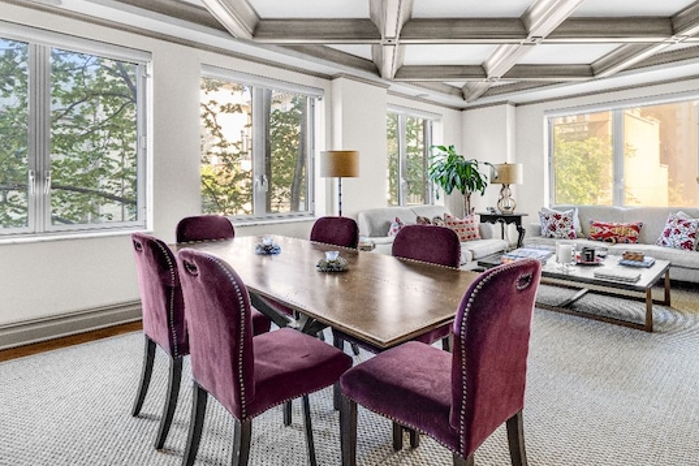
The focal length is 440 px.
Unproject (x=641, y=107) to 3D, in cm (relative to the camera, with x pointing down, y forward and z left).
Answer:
(-165, 594, -382)

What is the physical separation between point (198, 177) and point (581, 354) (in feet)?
11.3

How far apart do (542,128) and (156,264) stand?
20.9 ft

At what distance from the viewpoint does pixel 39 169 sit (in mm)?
3243

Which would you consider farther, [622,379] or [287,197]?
[287,197]

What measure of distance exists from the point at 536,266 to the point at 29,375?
295cm

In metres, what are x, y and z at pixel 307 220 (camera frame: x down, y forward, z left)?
(-0.15, 5.16, 0.49)

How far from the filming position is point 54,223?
3.36 m

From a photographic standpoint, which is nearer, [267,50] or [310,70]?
[267,50]

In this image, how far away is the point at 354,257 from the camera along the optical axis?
2.58 m

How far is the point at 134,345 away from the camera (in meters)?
3.18

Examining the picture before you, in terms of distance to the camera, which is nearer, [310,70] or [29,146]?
[29,146]

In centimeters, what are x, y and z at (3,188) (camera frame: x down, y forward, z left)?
(-33, 311, 254)

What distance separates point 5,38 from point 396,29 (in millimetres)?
2961

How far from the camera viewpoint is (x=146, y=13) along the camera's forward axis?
332cm

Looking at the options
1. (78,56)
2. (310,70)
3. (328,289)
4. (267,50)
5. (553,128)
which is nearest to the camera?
(328,289)

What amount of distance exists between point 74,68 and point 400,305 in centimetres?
336

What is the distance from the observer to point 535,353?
318 centimetres

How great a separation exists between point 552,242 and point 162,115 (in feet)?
15.5

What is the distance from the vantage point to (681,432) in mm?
2237

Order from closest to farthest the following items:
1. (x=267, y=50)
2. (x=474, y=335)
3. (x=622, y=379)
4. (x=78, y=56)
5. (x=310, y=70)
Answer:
(x=474, y=335) → (x=622, y=379) → (x=78, y=56) → (x=267, y=50) → (x=310, y=70)

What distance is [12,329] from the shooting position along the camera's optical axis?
122 inches

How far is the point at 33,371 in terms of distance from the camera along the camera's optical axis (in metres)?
2.73
